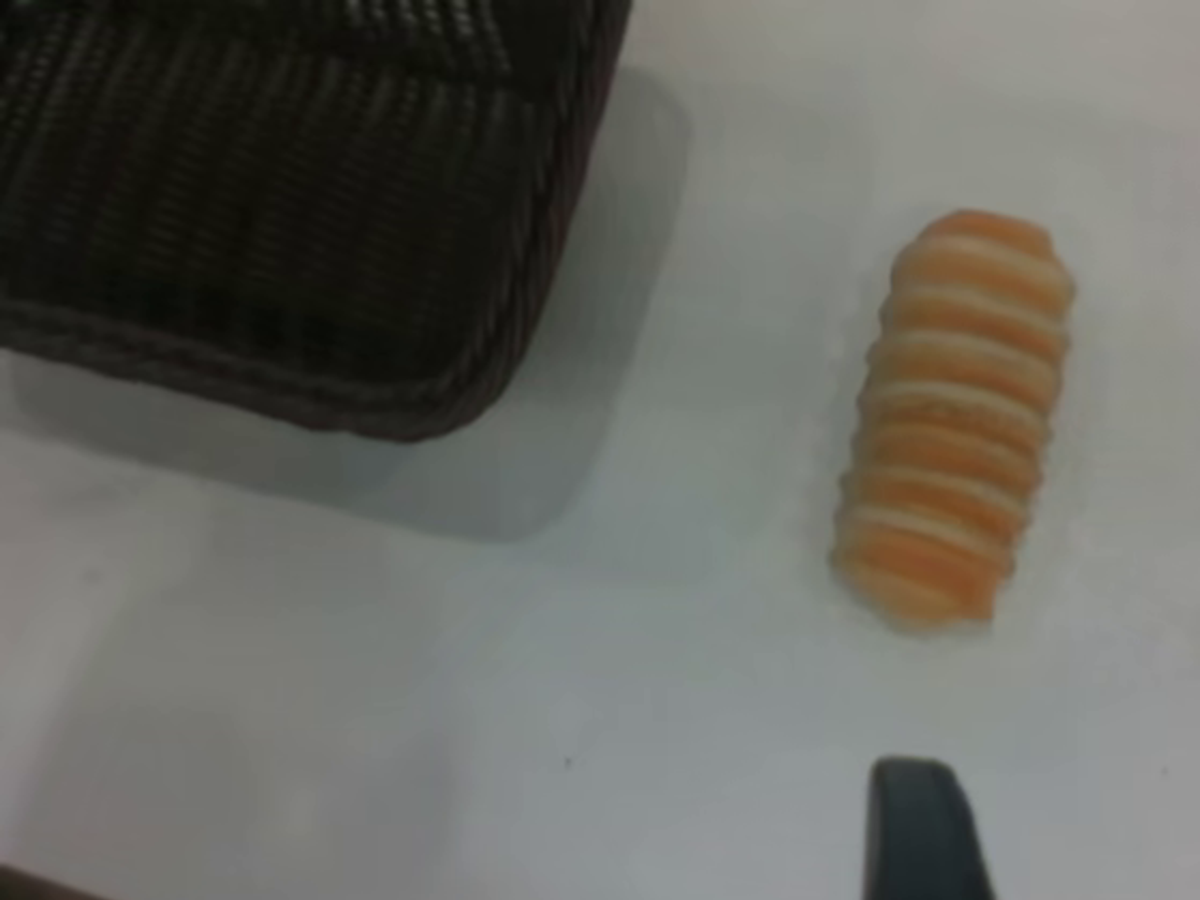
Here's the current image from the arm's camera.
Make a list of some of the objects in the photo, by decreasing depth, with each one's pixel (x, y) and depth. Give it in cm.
dark brown wicker basket: [353, 215]; 50.0 cm
orange striped bread: [960, 394]; 41.8 cm

